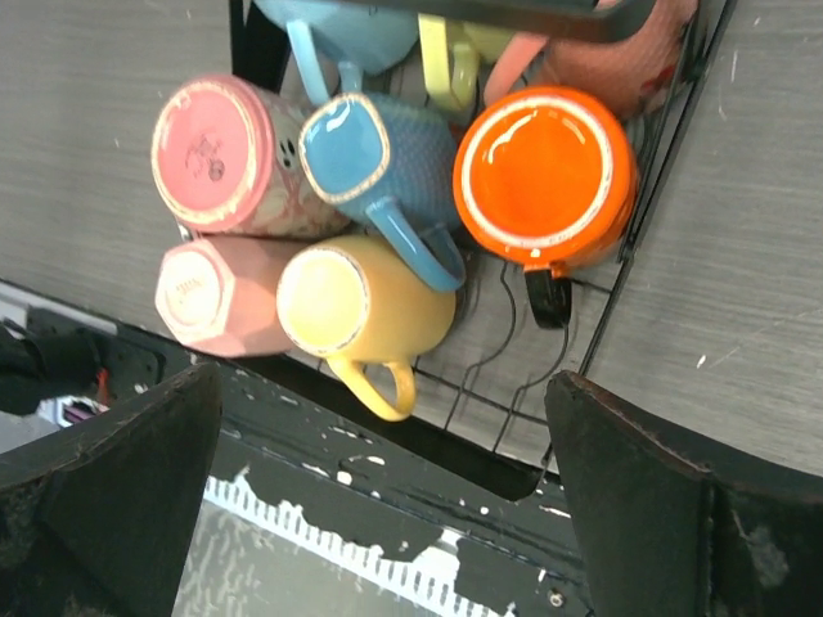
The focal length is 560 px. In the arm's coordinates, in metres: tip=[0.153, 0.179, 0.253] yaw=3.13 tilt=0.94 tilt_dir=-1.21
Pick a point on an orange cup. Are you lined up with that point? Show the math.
Orange cup: pixel (547, 174)
Going straight down, the gripper lands at: (550, 337)
Error right in the picture ≈ 0.018 m
Error up in the picture ≈ 0.081 m
Picture right, in the arm's axes = (cos(yaw), sin(yaw)) = (cos(3.13), sin(3.13)) = (-1.000, 0.012)
Picture up, in the arm's axes = (-sin(yaw), cos(yaw)) = (-0.012, -1.000)
Move = error right × picture right + error up × picture up = 0.018 × (-1.000, 0.012) + 0.081 × (-0.012, -1.000) = (-0.019, -0.081) m
New position = tip + move = (0.153, 0.179) + (-0.019, -0.081) = (0.134, 0.098) m
Length of the move = √((-0.019)² + (-0.081)²) = 0.083 m
Lined up (within 0.02 m)? 0.083 ≥ 0.02, so no
